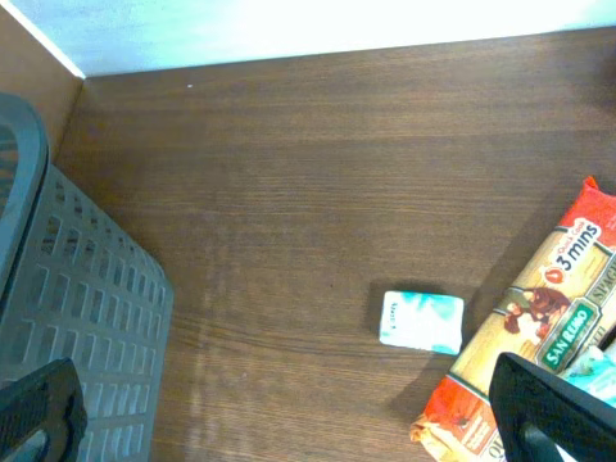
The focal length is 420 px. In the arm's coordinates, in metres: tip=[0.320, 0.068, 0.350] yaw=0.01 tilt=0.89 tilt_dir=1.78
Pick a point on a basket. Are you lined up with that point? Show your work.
Basket: at (21, 284)
Spot straight below the gripper: (373, 406)
Gap right in the picture ≈ -0.184 m
Gap up in the picture ≈ 0.061 m
Picture right, in the arm's axes = (cos(yaw), sin(yaw)) = (cos(0.01), sin(0.01)) = (1.000, 0.010)
Picture up, in the arm's axes = (-sin(yaw), cos(yaw)) = (-0.010, 1.000)
Move = gap right × picture right + gap up × picture up = -0.184 × (1.000, 0.010) + 0.061 × (-0.010, 1.000) = (-0.185, 0.059) m
Goal = tip + move = (0.320, 0.068) + (-0.185, 0.059) = (0.135, 0.127) m
Distance to move = √((-0.185)² + 0.059²) = 0.194 m
Lined up (within 0.02 m)? 0.194 ≥ 0.02, so no
